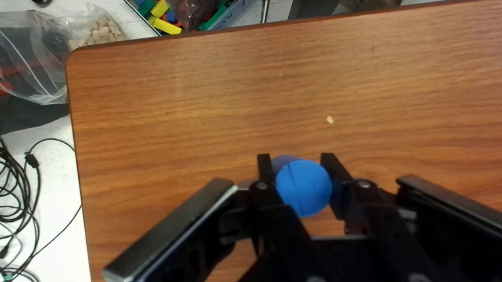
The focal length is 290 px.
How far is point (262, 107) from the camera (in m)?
0.220
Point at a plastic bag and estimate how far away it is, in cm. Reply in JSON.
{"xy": [43, 58], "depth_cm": 83.0}
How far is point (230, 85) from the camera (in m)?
0.219
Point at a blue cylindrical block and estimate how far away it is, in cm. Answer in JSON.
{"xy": [304, 188], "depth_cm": 14.3}
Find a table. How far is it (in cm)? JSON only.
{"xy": [196, 98], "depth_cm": 22.0}
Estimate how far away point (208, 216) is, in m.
0.104
